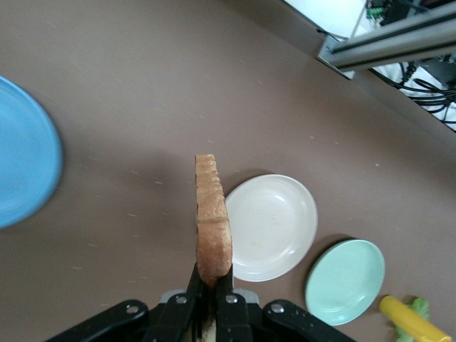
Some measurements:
Give me the width of the bread located at (214, 245), please. Answer in cm.
1.6 cm

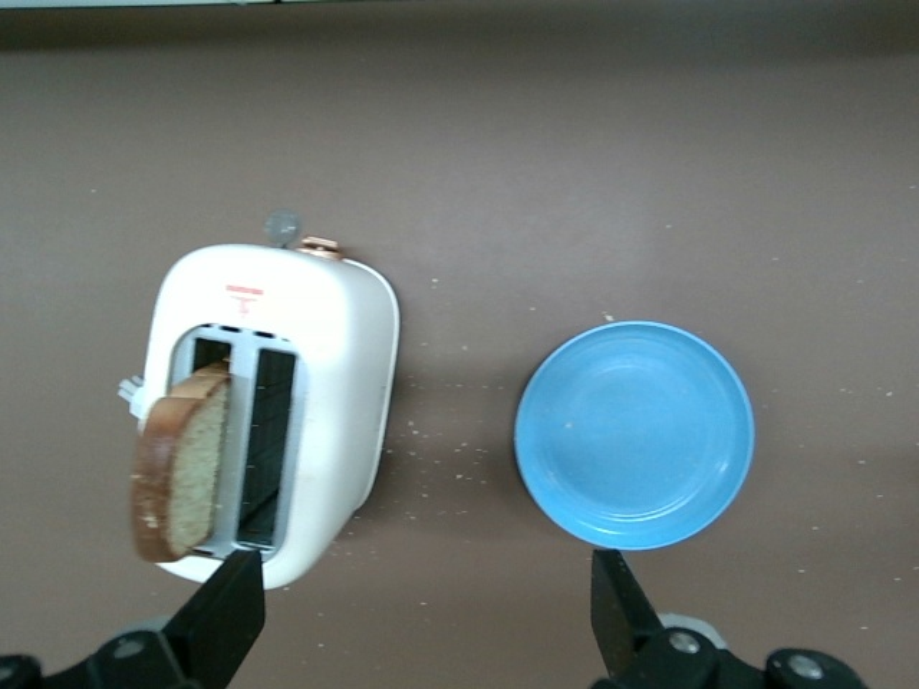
Give me the width of the blue plate located at (633, 434), please. Answer in cm.
19.9 cm

